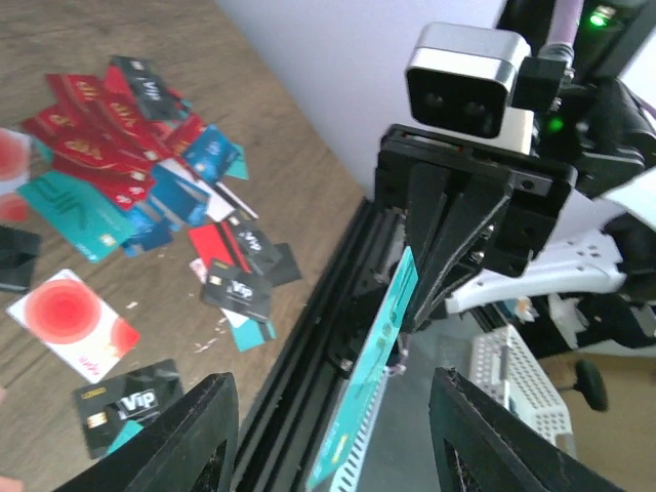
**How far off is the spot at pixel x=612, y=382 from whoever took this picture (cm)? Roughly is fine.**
250

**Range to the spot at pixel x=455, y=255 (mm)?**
186

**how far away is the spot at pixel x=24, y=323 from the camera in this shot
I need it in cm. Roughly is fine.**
30

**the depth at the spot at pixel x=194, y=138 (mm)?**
499

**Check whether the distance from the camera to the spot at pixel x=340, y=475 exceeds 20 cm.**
yes

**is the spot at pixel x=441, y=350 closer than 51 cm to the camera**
no

